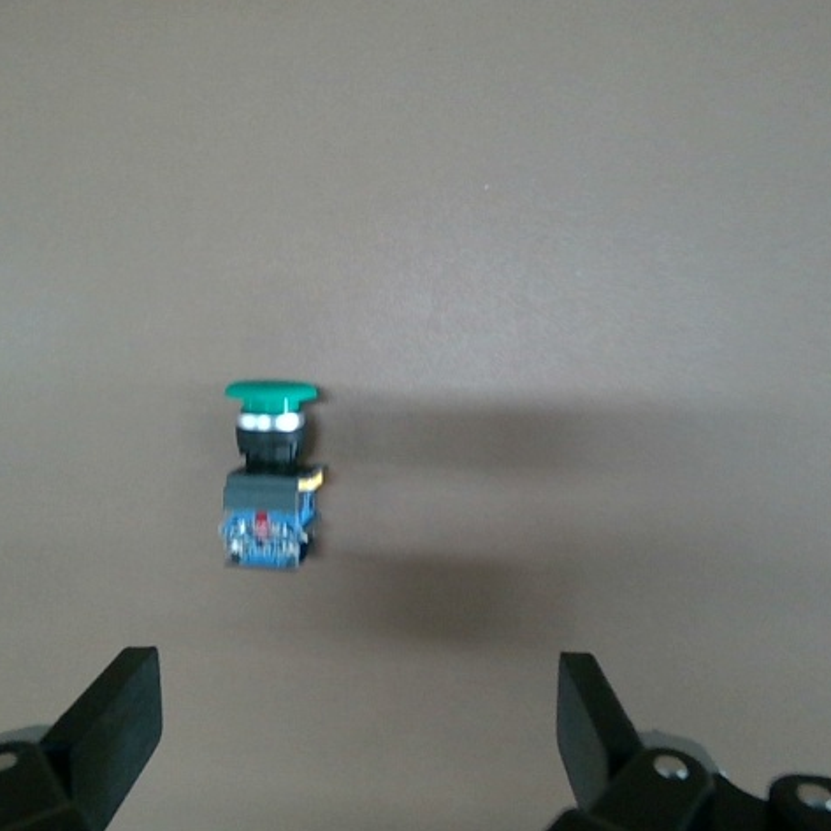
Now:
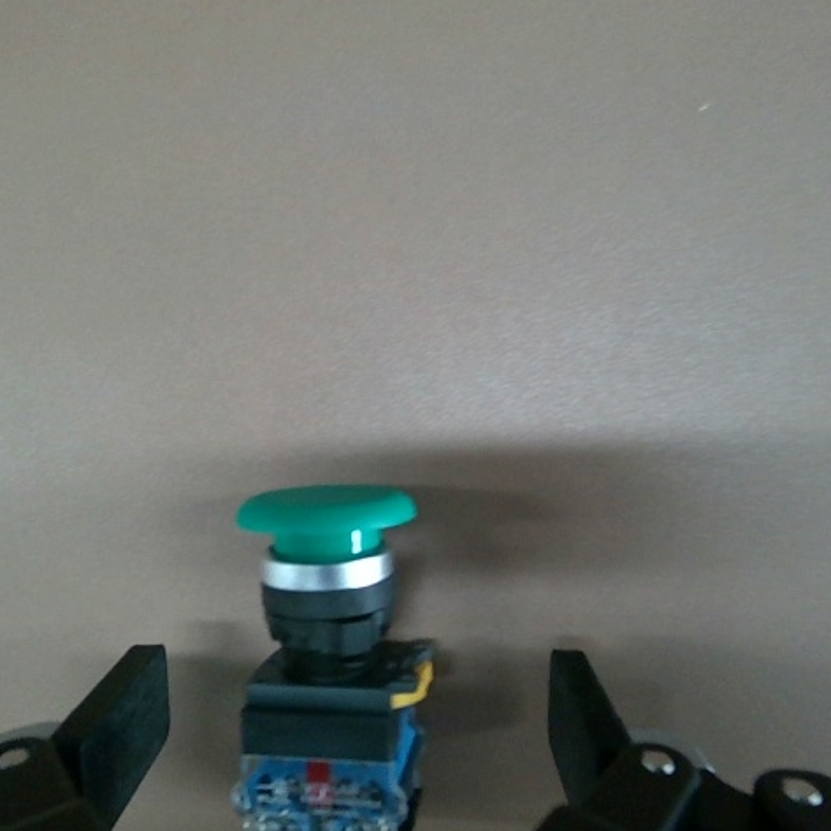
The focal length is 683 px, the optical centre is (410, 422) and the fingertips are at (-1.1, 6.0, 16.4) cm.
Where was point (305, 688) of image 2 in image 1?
[257, 476]
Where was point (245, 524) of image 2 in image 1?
[226, 393]
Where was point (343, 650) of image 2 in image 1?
[276, 460]
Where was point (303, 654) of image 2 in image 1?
[255, 461]
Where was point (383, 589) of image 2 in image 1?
[298, 432]
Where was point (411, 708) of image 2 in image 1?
[310, 493]
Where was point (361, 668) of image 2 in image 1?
[285, 470]
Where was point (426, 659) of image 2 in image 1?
[320, 471]
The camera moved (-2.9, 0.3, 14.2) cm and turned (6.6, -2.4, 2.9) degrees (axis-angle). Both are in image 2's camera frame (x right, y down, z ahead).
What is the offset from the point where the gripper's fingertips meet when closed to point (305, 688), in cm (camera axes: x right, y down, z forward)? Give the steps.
Same point in image 1: (257, 476)
Lens distortion: small
Without the rotation = (257, 476) rotated by (-6.6, 2.4, -2.9) degrees = (289, 563)
Shift in y = 563 − 688 = -125 px
Pixels from centre = 563 − 422 = 141 px
Depth = (focal length × move down − pixels from centre × move ahead) / shift = (683 × 0.3 − 141 × 14.2) / (-125) = (204.9 − 2002.2) / (-125) = -1797.3 / (-125) = 14.4 cm
Right of the camera = (x − centre x) × depth / focal length = (305 − 410) × 14.4 / 683 = -2.2 cm
Down from the camera = (y − centre y) × depth / focal length = (688 − 422) × 14.4 / 683 = 5.6 cm
Offset = (right, down, depth) − fingertips = (-2.2, 5.6, 14.4) − (-1.1, 6.0, 16.4) = (-1.1, -0.4, -2.0) cm
Would closing now pinch that exact spot? yes
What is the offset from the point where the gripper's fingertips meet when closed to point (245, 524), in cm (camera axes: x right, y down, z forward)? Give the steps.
Same point in image 1: (226, 393)
Lens distortion: small
Without the rotation = (226, 393) rotated by (-6.6, 2.4, -2.9) degrees = (257, 480)
Shift in y = 480 − 524 = -44 px
Pixels from centre = 480 − 422 = 58 px
Depth = (focal length × move down − pixels from centre × move ahead) / shift = (683 × 0.3 − 58 × 14.2) / (-44) = (204.9 − 823.6) / (-44) = -618.7 / (-44) = 14.1 cm
Right of the camera = (x − centre x) × depth / focal length = (245 − 410) × 14.1 / 683 = -3.4 cm
Down from the camera = (y − centre y) × depth / focal length = (524 − 422) × 14.1 / 683 = 2.1 cm
Offset = (right, down, depth) − fingertips = (-3.4, 2.1, 14.1) − (-1.1, 6.0, 16.4) = (-2.3, -3.9, -2.3) cm
Would closing now pinch that exact spot? no
